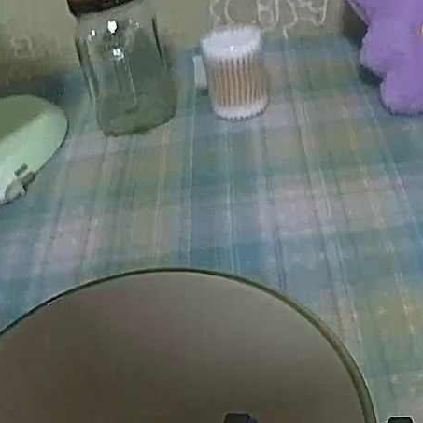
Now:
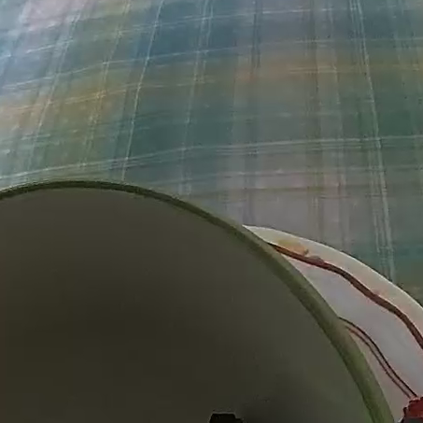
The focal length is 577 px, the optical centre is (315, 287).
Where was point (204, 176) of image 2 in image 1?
out of view
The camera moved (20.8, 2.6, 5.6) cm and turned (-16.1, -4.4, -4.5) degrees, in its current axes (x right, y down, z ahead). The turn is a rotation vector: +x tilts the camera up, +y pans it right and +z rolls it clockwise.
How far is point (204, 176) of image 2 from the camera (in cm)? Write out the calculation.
Match in image 1: out of view, so can't triangulate
Estimated depth ~ 26.0 cm
